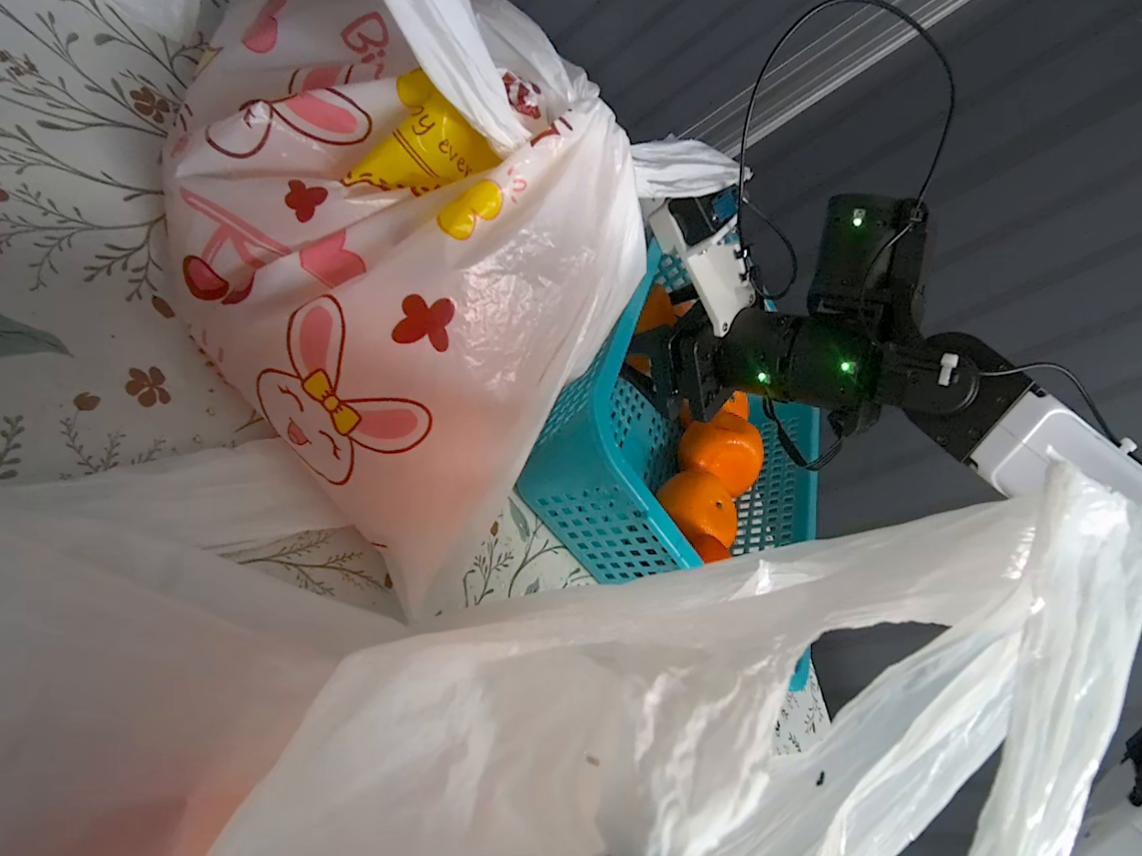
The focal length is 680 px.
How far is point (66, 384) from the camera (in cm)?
25.3
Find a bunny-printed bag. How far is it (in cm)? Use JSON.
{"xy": [408, 273], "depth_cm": 26.6}
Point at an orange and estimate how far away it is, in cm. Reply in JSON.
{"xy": [723, 448], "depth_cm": 57.9}
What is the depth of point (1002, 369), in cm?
38.7
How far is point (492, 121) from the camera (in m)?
0.252
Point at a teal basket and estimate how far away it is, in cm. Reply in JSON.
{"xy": [603, 461], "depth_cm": 35.7}
